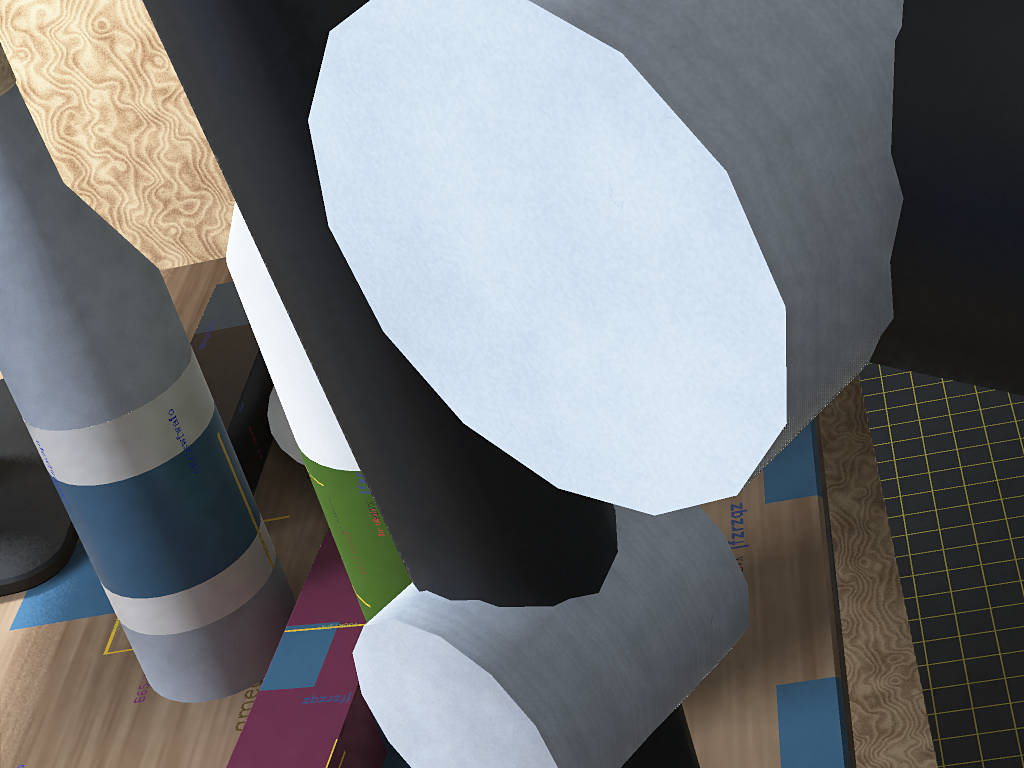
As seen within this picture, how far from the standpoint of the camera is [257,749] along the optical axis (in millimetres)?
754

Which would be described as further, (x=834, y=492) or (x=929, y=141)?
(x=834, y=492)

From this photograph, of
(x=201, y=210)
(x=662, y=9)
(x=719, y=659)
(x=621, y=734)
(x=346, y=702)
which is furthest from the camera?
(x=201, y=210)

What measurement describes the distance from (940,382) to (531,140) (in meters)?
2.387

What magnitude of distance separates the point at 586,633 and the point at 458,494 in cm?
5.6

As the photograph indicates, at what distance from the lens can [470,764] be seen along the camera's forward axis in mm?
558

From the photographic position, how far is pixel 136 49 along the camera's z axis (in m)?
1.340

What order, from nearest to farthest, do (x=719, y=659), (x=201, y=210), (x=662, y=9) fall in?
(x=662, y=9) < (x=719, y=659) < (x=201, y=210)

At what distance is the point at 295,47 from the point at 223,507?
38.7 cm

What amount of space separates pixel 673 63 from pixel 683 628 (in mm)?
350

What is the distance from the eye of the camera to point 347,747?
2.469 ft

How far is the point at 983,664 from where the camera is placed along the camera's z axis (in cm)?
208.9

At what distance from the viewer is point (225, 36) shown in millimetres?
464

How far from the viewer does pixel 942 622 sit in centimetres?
216.3

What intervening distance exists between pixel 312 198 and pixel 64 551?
1.778 feet

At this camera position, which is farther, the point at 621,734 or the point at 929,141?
the point at 621,734

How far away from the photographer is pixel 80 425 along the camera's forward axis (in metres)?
0.776

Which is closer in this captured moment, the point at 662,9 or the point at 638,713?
the point at 662,9

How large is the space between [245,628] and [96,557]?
72mm

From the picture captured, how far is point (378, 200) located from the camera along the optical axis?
10.67 inches

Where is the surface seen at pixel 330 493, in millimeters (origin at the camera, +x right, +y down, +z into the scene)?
(-67, 40, 703)

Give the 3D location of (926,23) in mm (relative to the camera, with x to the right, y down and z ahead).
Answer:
(52, -46, 243)

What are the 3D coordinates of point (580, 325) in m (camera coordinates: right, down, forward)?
(0.009, -0.008, 0.256)
